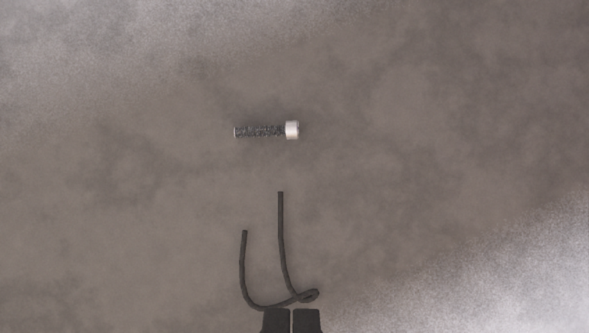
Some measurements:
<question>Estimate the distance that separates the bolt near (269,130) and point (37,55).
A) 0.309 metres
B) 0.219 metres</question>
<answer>B)</answer>
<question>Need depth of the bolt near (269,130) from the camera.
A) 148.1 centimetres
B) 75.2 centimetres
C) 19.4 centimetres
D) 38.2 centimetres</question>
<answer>D)</answer>
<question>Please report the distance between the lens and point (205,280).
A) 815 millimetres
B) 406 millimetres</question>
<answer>B)</answer>
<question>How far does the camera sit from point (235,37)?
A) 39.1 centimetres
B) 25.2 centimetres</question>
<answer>A)</answer>
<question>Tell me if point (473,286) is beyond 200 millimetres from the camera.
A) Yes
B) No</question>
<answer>A)</answer>
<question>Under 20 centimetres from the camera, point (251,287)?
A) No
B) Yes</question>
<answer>A)</answer>
